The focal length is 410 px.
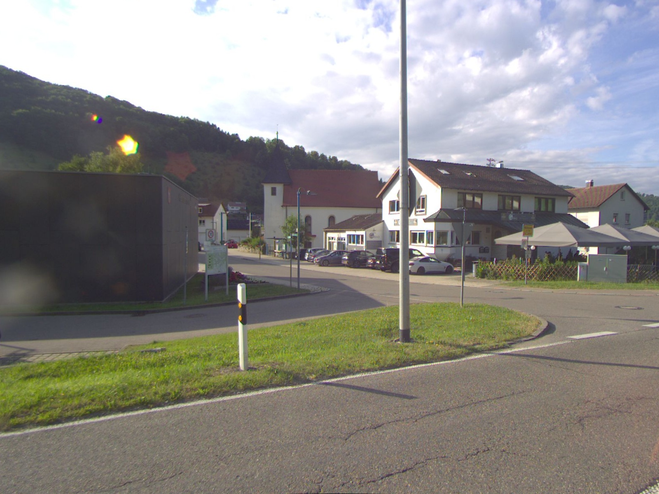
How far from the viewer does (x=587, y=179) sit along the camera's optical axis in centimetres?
5155

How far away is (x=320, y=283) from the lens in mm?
22267

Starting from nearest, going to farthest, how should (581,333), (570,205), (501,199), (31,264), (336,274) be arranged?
(581,333) → (31,264) → (336,274) → (501,199) → (570,205)

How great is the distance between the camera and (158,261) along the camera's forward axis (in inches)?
753

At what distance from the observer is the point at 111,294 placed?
1878 centimetres

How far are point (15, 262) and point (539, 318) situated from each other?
67.1ft

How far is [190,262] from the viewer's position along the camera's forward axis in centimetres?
3016

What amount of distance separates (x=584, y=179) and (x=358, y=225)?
1238 inches

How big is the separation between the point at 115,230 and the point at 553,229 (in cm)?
2556

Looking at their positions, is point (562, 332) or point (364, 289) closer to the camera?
point (562, 332)

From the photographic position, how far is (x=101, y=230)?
1863cm

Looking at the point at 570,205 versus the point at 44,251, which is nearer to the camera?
the point at 44,251

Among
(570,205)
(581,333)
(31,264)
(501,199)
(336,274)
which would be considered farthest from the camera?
(570,205)

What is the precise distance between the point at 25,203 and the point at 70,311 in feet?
19.3

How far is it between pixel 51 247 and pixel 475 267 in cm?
2461

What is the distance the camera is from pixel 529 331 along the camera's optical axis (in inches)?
310

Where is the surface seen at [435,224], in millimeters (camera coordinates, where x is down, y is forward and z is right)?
(-1838, 34025, 8992)

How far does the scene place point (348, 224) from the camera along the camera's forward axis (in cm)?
4781

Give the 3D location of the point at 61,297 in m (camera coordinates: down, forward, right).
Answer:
(2.16, 18.33, -11.90)

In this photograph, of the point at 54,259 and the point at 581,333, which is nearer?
the point at 581,333

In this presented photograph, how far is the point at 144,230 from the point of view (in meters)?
19.0

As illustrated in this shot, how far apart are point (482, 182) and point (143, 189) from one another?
1168 inches

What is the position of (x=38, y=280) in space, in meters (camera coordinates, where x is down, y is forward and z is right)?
(1.44, 18.20, -12.78)
